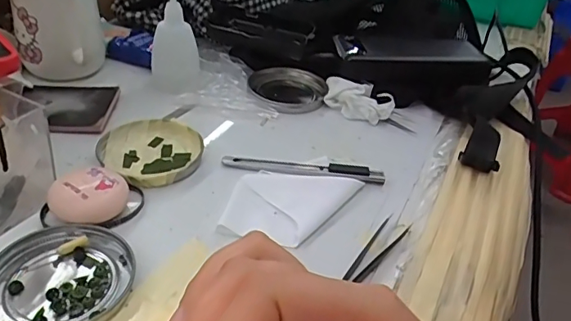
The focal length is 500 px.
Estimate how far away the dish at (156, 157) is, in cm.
39.3
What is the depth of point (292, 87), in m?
0.49
